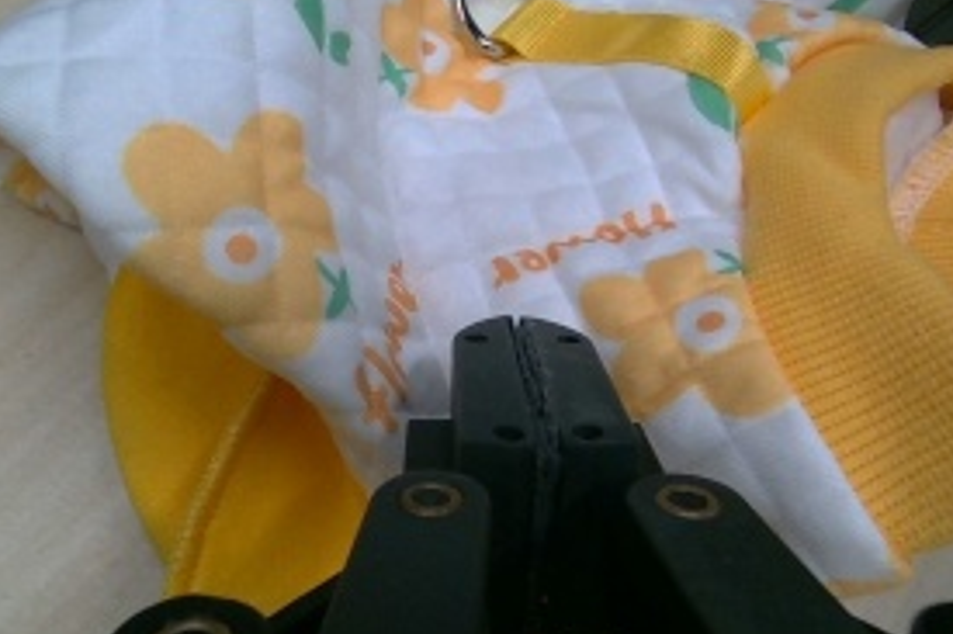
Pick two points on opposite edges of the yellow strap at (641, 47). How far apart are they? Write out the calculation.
True span ≈ 4.8 cm
Edge pixels: (513, 13), (767, 81)
Apparent span = √((767 - 513)² + (81 - 13)²) = 263 px
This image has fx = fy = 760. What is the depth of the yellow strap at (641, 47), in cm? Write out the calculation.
Depth = focal length × true span / apparent span = 760 × 4.8 / 263 = 13.9 cm
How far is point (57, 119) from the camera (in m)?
0.08
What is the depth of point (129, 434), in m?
0.10
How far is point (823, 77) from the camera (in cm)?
13.0
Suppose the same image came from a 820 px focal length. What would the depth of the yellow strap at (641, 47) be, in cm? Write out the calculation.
Depth = focal length × true span / apparent span = 820 × 4.8 / 263 = 15.0 cm
